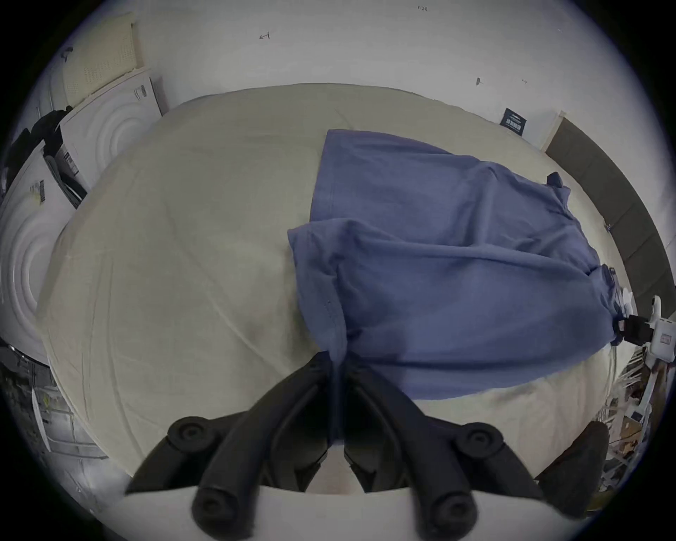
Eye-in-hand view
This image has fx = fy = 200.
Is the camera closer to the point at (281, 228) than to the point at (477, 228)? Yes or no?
yes
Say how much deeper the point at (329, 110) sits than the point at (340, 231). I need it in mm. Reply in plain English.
Approximately 159 millimetres.
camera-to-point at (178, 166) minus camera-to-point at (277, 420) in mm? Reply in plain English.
170 millimetres behind.
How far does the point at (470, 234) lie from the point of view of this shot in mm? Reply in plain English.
Roughly 191 millimetres from the viewpoint.
